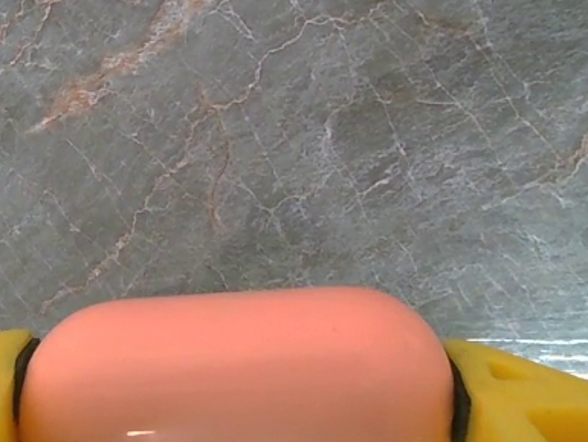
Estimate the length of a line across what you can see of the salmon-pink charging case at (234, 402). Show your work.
True size ~ 5.4 cm
Opposite edges: (20, 402), (451, 402)
Size in pixels = 451 - 20 = 431 px
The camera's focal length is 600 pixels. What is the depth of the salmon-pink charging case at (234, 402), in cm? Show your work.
Distance from the camera = focal length * true size / size in pixels = 600 * 5.4 / 431 = 7.5 cm
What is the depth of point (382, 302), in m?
0.080
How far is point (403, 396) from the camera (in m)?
0.072
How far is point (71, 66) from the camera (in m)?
0.193
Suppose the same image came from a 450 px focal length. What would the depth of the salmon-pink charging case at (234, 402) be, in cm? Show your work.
Distance from the camera = focal length * true size / size in pixels = 450 * 5.4 / 431 = 5.6 cm
